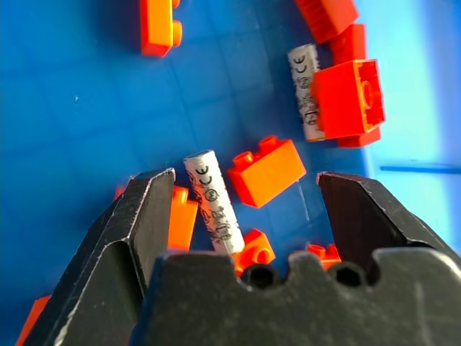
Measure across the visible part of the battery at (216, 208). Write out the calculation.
True span ≈ 4.8 cm
Edges: (198, 154), (231, 253)
Span in the image = √((231 - 198)² + (253 - 154)²) = 104 px
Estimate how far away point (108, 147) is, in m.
0.116
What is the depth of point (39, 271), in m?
0.107
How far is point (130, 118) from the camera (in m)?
0.119
